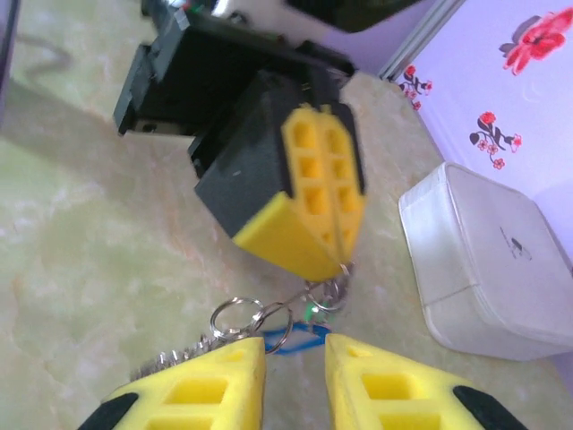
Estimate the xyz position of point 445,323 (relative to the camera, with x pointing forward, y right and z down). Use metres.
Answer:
(0.429, 0.194, 0.134)

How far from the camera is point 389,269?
0.472 metres

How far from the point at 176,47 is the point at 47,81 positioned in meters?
0.358

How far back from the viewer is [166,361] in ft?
0.942

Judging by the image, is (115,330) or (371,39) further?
(371,39)

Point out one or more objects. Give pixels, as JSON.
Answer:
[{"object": "blue-headed key", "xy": [300, 341]}, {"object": "short chain", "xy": [166, 360]}, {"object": "keyring", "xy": [339, 279]}]

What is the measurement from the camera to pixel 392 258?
48.7 centimetres

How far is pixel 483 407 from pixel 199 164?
0.139 m

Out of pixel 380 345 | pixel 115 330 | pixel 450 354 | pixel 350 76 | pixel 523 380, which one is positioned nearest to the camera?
pixel 350 76

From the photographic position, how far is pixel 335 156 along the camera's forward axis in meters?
0.140

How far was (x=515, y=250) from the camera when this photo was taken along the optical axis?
0.474 m

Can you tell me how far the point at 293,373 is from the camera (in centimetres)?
33.4

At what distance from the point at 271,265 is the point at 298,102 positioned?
27.4cm

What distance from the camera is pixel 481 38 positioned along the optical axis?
68.9 centimetres

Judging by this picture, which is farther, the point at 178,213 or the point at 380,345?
the point at 380,345

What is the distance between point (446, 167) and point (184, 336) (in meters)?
0.416

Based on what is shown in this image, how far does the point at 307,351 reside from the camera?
354mm

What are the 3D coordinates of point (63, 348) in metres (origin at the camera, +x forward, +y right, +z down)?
(0.259, -0.170, 0.100)
